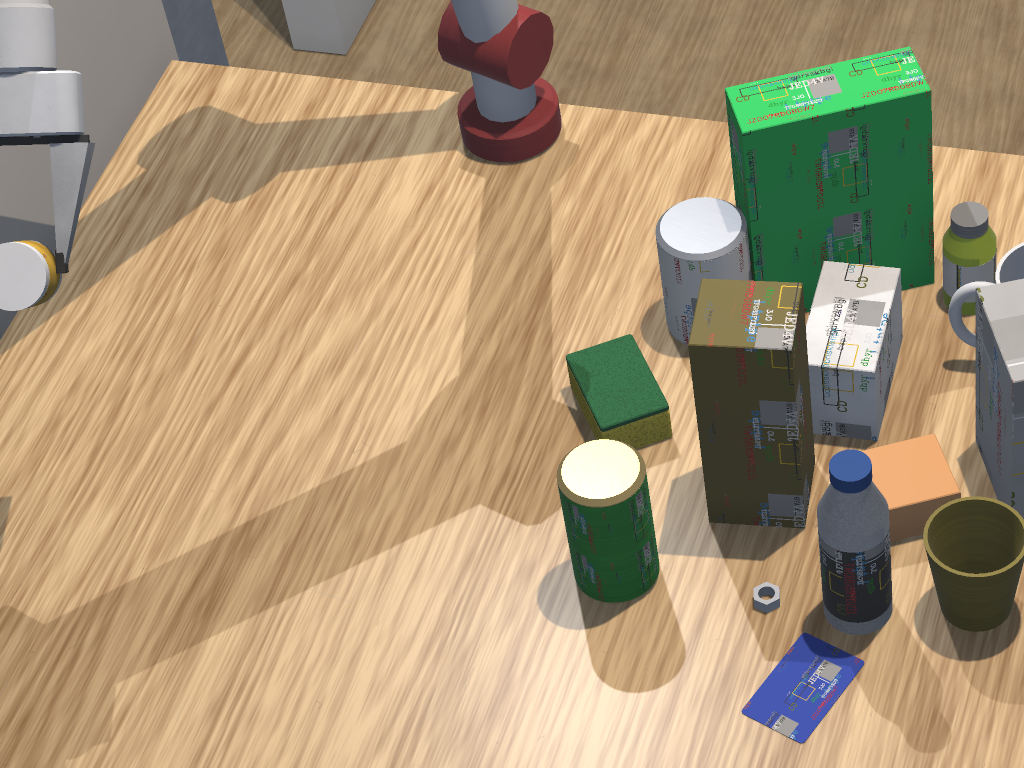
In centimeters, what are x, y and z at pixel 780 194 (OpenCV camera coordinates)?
(21.3, -15.0, 201.2)

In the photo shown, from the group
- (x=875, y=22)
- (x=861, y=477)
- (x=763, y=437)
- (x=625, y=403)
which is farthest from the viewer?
(x=875, y=22)

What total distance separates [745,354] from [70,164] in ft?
1.650

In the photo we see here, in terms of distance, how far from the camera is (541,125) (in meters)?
2.271

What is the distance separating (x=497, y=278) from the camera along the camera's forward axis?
2.191m

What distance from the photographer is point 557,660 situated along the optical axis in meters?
1.901

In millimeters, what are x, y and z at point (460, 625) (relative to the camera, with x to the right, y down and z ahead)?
(-39, 184, 1936)

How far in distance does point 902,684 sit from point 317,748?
0.432m

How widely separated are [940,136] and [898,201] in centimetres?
133.1

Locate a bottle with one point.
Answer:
(968, 252)

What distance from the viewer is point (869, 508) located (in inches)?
70.52

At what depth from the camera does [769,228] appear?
2.036m

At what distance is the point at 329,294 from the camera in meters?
2.205

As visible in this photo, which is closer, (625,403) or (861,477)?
(861,477)

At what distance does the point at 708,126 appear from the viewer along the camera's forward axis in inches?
90.12

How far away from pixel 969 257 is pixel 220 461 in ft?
2.074

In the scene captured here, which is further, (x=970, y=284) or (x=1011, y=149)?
(x=1011, y=149)

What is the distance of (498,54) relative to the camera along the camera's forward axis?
2.200m
